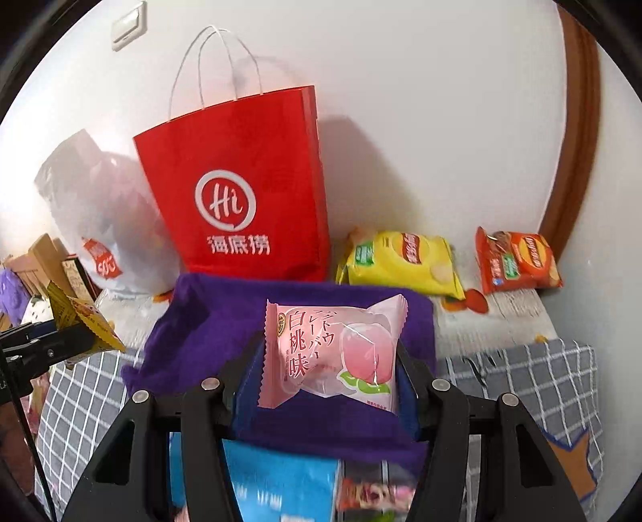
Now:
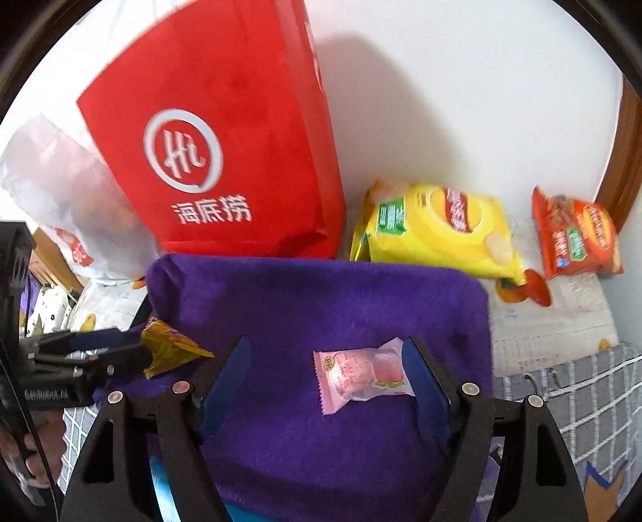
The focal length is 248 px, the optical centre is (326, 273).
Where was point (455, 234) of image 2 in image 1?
[409, 265]
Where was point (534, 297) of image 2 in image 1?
[473, 307]
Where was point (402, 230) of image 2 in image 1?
[371, 263]
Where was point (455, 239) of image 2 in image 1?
[409, 268]
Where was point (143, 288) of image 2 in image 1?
[165, 302]
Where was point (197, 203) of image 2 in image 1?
[229, 238]
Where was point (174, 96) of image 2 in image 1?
[227, 162]
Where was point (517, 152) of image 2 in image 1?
[463, 201]
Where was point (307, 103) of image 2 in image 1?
[315, 180]
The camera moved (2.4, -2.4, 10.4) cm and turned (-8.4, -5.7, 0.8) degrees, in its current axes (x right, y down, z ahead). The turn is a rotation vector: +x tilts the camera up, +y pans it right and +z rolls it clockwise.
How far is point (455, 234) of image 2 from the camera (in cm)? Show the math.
Same point in image 1: (409, 265)
Lens distortion: too large to triangulate
Depth by eye ~ 21.6 cm
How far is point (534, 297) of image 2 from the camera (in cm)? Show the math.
Same point in image 1: (473, 307)
Lens distortion: too large to triangulate
Depth by eye ~ 19.9 cm
